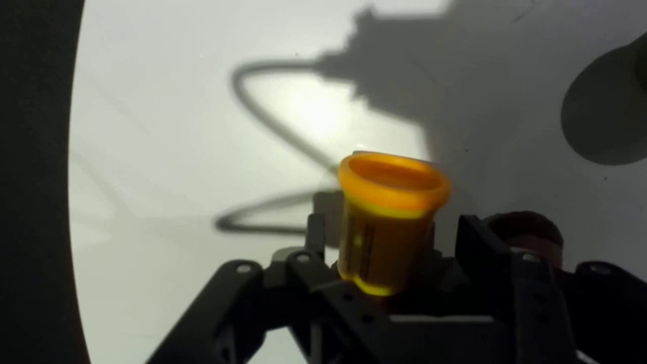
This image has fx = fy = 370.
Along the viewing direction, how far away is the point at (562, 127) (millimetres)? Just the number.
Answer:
180
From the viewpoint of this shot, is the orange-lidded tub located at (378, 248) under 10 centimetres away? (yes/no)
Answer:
no
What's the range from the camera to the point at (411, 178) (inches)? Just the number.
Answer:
6.8
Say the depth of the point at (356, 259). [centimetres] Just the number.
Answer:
16.3
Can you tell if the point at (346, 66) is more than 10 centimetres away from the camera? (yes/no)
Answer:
yes
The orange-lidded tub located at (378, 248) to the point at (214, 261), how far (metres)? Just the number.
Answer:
0.114
